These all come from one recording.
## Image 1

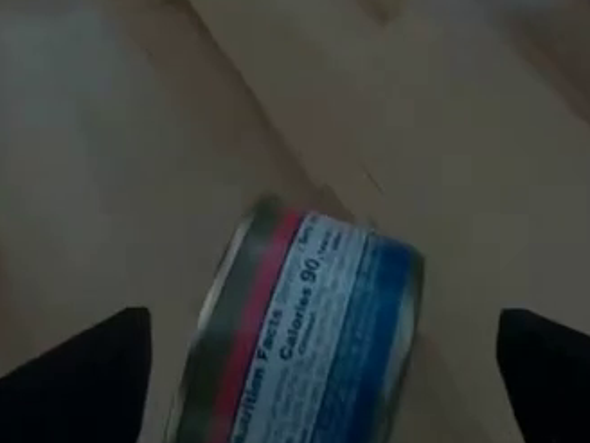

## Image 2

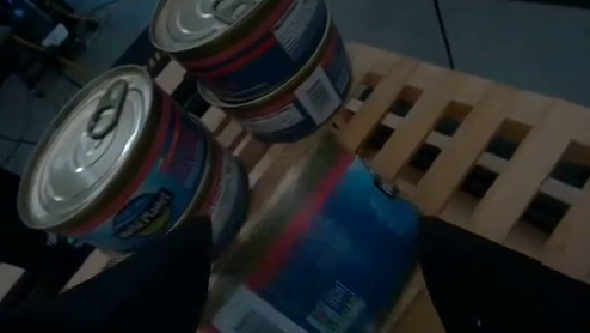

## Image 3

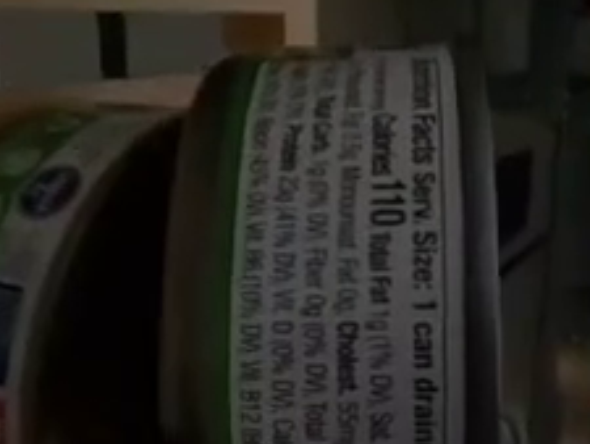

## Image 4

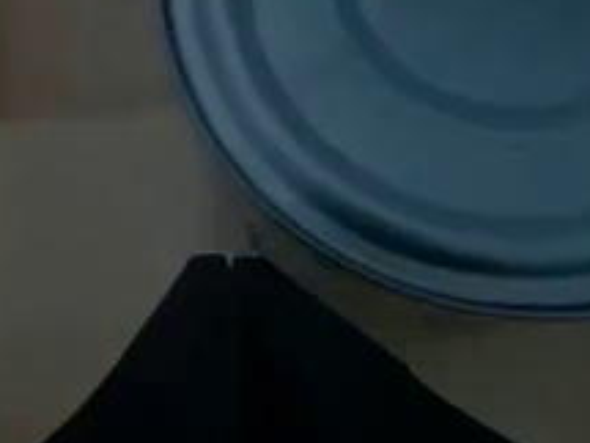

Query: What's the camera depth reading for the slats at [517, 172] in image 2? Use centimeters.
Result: 16.2
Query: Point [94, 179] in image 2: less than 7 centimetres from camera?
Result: No
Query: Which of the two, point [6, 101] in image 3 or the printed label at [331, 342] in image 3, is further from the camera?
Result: point [6, 101] in image 3
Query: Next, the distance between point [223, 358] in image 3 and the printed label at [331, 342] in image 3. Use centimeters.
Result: 1.2
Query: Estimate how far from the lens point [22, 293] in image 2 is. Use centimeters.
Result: 55.2
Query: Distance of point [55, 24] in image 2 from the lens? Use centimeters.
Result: 316.9
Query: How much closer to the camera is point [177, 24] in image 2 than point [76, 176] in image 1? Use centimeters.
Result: 5.6
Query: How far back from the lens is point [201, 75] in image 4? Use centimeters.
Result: 10.7
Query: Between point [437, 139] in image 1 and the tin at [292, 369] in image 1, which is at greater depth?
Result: point [437, 139] in image 1
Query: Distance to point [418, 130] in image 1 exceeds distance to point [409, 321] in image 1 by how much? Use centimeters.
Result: 11.9
